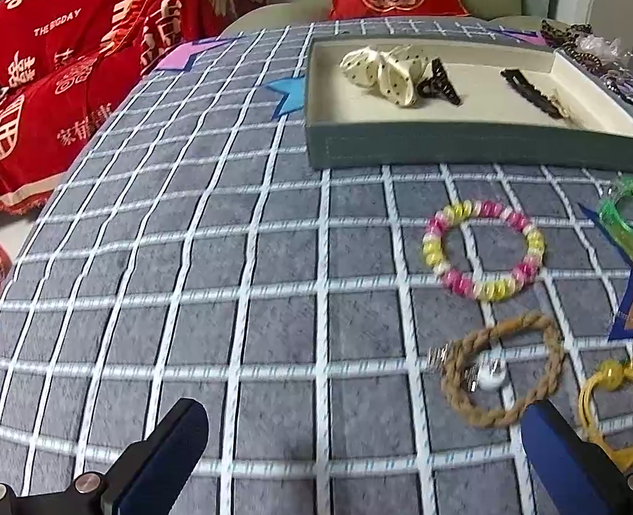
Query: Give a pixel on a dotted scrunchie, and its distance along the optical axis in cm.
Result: (382, 75), 29.3 cm
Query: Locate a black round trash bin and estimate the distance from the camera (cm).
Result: Can't see any black round trash bin.
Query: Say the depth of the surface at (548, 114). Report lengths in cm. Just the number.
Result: 28.6
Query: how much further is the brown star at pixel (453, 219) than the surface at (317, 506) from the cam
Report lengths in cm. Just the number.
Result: No brown star visible.
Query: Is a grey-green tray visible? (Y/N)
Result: Y.
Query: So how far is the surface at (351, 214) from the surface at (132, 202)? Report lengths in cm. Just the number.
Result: 16.3
